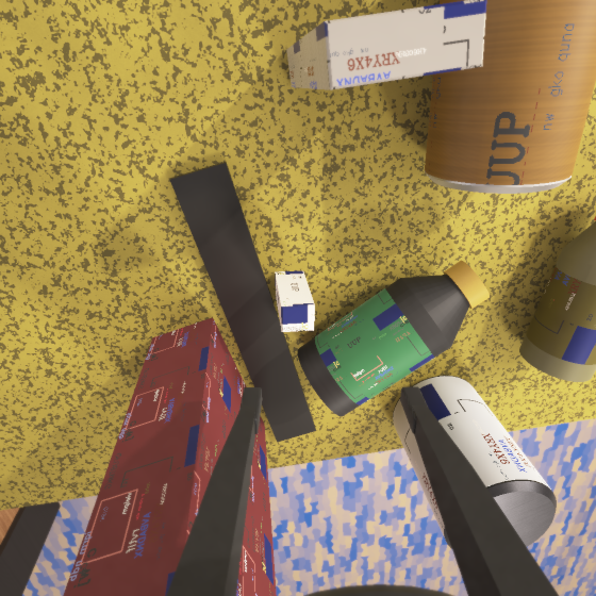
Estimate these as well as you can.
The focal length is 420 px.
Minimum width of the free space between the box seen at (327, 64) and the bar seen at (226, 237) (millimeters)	55
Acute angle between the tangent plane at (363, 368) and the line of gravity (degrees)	69
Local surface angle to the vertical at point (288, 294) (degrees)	0
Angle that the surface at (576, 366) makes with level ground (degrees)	15
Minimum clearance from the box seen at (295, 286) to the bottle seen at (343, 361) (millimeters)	23
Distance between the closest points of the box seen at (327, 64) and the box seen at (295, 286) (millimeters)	112
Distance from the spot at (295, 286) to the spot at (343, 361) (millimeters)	56
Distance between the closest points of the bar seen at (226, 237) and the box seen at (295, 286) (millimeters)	3
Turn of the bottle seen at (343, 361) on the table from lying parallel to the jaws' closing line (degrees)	37
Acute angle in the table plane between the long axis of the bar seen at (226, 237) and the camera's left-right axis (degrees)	75
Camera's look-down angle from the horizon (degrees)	62
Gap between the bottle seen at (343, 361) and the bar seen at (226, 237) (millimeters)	10
